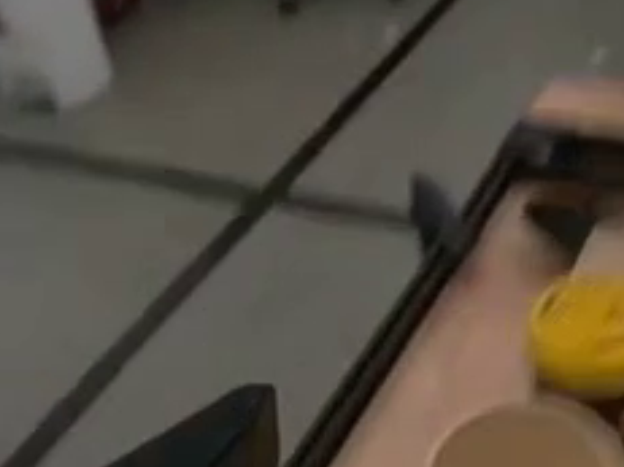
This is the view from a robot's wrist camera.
need distance the spot at (425, 144) to the spot at (63, 284)
Measure in m.
0.97 meters
What's the camera's distance to the spot at (430, 295) in m?
0.70 meters
The spot at (430, 295) is how far from the spot at (193, 338) in m?
1.28 meters
